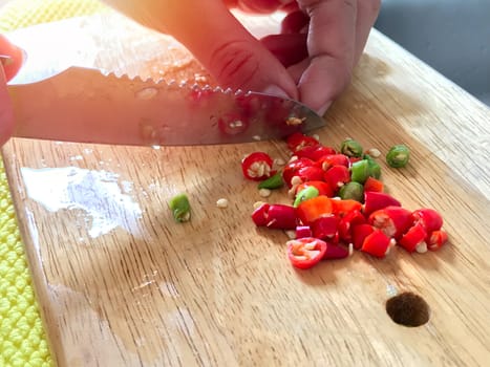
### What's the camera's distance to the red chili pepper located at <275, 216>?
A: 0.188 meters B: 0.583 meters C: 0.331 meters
C

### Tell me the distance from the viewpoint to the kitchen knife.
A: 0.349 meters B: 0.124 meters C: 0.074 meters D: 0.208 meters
A

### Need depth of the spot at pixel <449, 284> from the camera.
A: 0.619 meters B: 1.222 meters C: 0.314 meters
C

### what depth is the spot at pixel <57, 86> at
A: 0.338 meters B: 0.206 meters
A

